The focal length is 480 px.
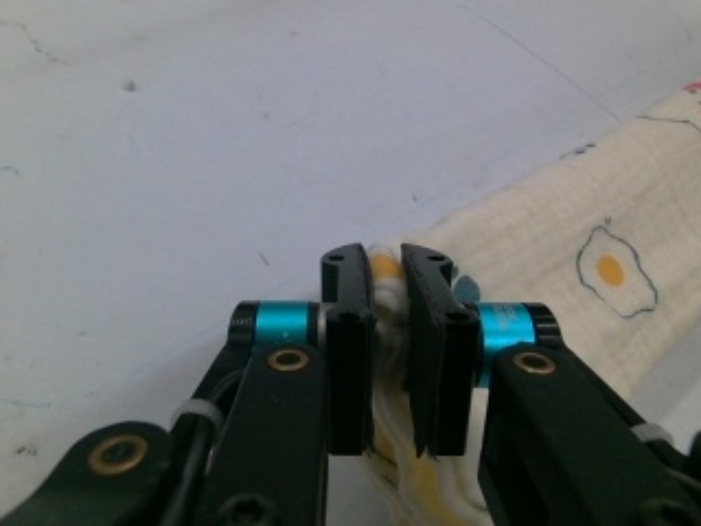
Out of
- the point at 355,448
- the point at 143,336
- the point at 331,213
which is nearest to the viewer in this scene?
the point at 355,448

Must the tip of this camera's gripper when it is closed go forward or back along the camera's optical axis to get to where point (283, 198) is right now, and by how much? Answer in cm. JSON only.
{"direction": "forward", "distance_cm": 6.4}

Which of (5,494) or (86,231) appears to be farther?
(86,231)

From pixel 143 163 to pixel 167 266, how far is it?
0.155ft

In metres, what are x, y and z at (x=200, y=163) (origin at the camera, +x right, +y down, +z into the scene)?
(-0.057, -0.038, 0.180)

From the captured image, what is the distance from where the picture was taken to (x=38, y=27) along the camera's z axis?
206 mm

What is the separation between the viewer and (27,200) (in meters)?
0.158

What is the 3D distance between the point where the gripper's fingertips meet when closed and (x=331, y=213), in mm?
70

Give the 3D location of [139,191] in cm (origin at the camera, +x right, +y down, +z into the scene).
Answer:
(-7.6, -2.6, 16.8)

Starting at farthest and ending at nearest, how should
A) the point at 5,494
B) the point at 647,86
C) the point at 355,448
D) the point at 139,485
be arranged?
the point at 647,86
the point at 5,494
the point at 355,448
the point at 139,485

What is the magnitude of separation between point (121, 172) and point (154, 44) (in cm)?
7.7

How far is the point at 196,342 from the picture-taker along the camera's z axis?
0.143 m

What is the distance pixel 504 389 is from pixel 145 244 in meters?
0.129

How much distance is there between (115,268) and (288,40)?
143mm

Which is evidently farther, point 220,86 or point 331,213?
point 220,86

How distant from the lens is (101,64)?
20.0cm

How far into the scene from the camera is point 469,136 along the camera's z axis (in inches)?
8.43

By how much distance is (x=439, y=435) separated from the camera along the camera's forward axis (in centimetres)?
8.1

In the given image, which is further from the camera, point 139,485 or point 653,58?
point 653,58

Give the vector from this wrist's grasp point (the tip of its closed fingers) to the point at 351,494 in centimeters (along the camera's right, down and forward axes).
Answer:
(-0.6, 5.5, 1.4)

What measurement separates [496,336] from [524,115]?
0.179 meters

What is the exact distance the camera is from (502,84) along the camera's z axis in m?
0.240

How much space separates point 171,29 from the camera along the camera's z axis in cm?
22.0

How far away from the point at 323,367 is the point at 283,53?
7.68 inches

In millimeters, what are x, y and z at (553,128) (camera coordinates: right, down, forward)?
(96, -64, 228)

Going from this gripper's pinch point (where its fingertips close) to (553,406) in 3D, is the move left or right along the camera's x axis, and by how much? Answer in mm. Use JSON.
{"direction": "right", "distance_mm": 21}

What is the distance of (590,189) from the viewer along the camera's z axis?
0.175 meters
